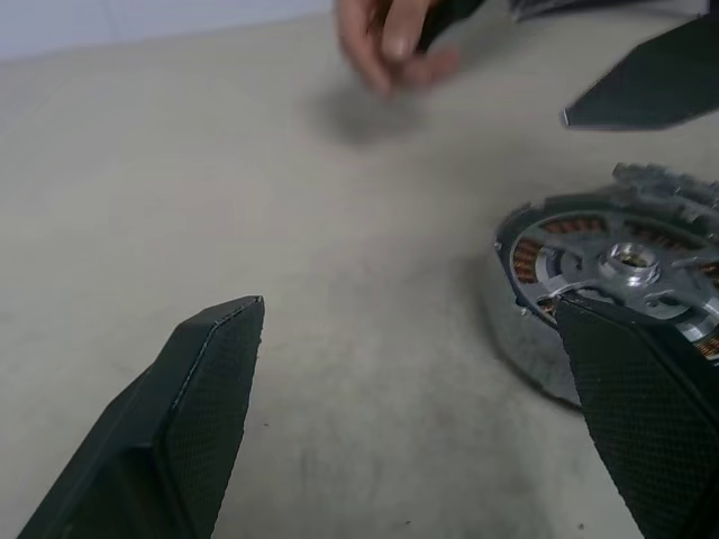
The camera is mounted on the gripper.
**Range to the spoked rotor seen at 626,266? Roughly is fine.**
17 cm

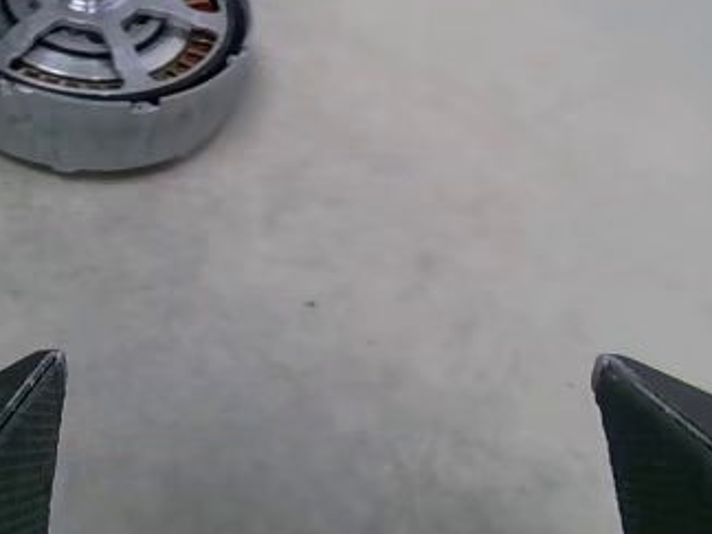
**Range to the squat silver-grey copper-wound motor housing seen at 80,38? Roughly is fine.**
21 cm

